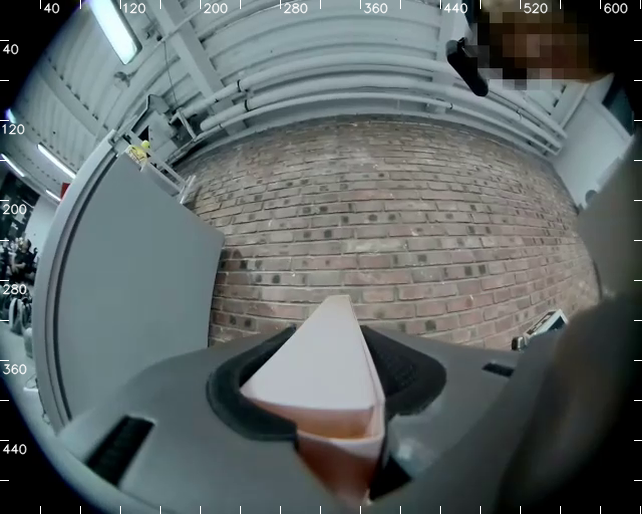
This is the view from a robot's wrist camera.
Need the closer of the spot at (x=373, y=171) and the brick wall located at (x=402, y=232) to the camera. brick wall located at (x=402, y=232)
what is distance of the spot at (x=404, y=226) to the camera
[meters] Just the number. 0.545
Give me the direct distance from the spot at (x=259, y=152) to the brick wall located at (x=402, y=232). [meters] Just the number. 1.008
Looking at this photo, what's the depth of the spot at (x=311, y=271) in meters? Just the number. 0.544
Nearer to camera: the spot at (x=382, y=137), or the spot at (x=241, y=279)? spot at (x=241, y=279)
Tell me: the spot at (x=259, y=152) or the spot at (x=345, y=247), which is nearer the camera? spot at (x=345, y=247)
